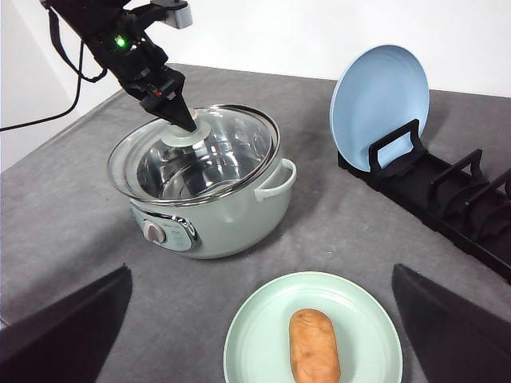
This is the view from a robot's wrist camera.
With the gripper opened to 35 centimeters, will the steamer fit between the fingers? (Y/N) Y
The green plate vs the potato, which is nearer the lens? The potato
